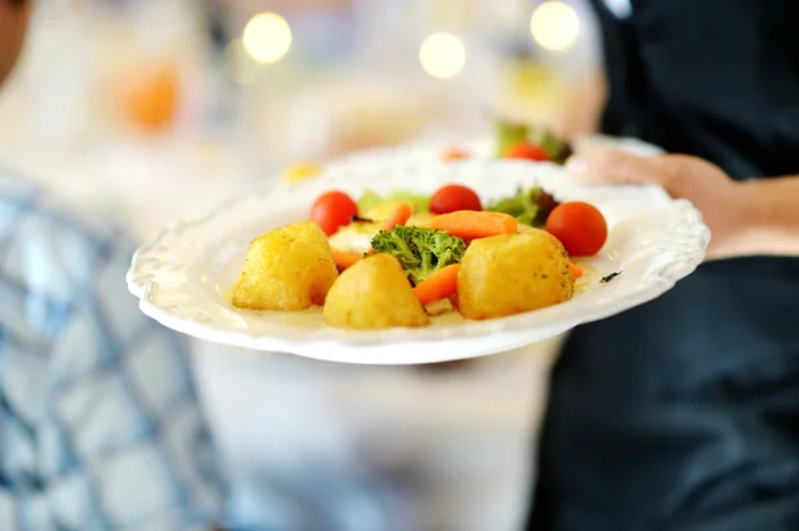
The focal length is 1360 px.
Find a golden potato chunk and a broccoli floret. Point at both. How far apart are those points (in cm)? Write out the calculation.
Golden potato chunk: pixel (513, 274), depth ≈ 61.1 cm
Broccoli floret: pixel (420, 249), depth ≈ 64.3 cm
Offset in the image plane ≈ 4.3 cm
Depth offset = 64.3 - 61.1 = 3.2 cm
Distance = sqrt(offset in the image plane^2 + depth offset^2) = sqrt(4.3^2 + 3.2^2) = 5.4 cm
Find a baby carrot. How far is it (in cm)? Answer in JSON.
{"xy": [474, 224], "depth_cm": 66.7}
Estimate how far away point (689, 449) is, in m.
0.994
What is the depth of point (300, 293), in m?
0.640
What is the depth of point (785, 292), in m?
0.975
